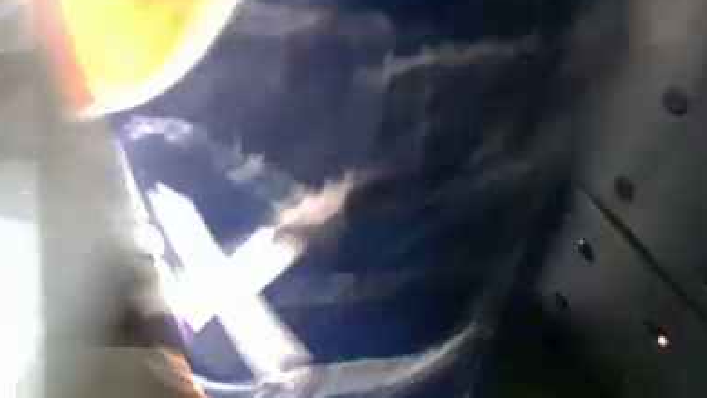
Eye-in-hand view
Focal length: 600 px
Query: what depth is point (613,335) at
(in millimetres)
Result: 166 mm
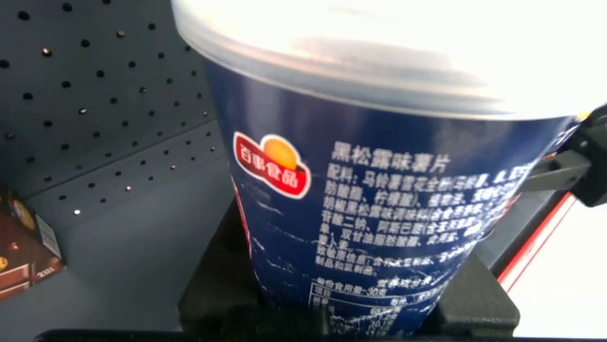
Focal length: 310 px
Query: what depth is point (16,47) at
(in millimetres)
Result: 201 mm
